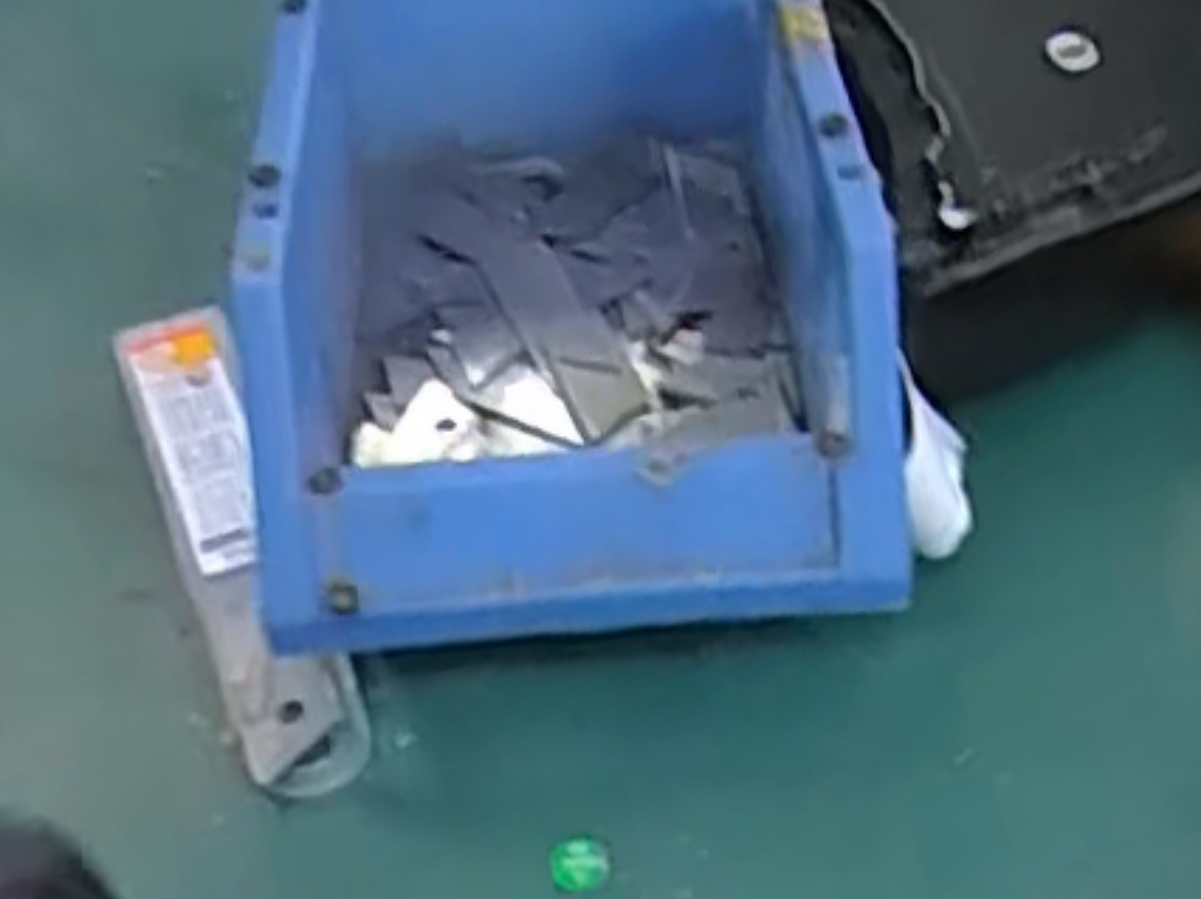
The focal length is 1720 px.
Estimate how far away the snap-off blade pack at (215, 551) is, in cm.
34.9
